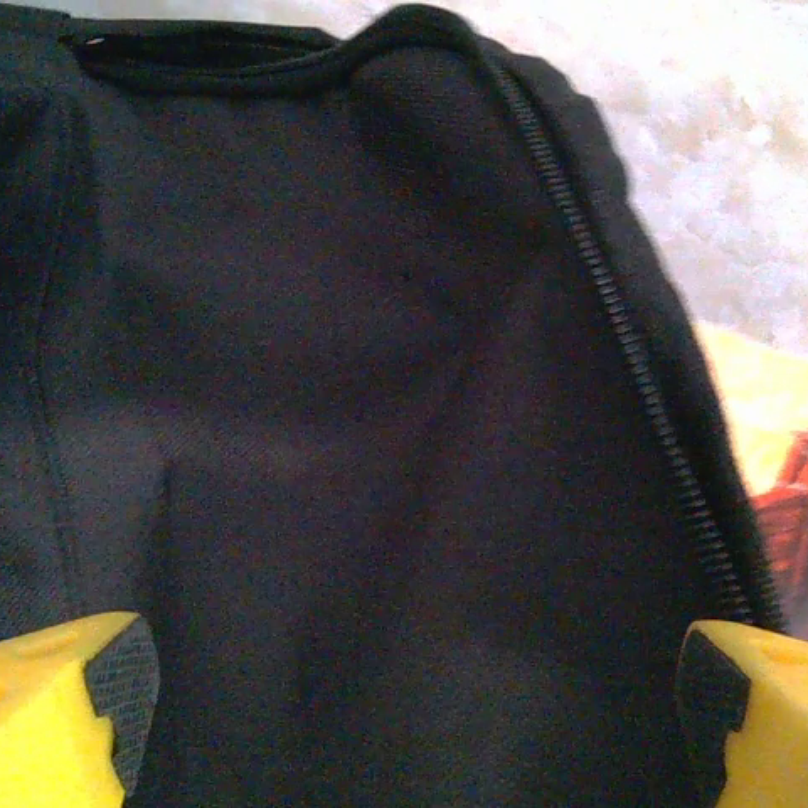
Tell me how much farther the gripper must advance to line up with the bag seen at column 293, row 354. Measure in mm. Approximately 155 mm.
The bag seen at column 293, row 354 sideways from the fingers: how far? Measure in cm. Left: 4.5 cm.
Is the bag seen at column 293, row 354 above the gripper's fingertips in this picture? Yes.
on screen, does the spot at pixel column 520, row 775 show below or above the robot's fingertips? Below.
